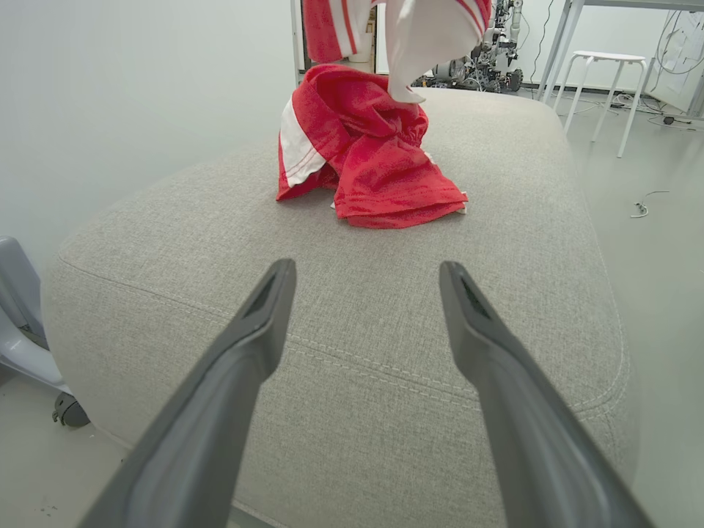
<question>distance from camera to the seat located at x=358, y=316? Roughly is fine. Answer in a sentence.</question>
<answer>The z-distance from the camera to the seat located at x=358, y=316 is 243 millimetres.</answer>
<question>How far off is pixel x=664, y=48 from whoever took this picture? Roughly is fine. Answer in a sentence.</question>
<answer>The estimated depth of pixel x=664, y=48 from the camera is 2341 millimetres.</answer>
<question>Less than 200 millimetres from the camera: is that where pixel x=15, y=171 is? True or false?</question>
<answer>false</answer>
